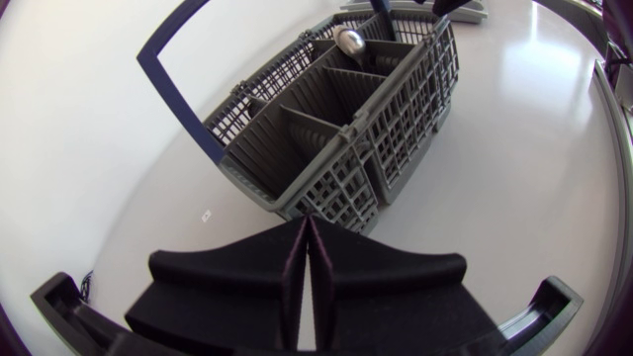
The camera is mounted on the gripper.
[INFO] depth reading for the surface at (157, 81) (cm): 10
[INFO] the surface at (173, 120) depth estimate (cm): 56
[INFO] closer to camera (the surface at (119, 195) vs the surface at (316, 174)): surface at (316, 174)
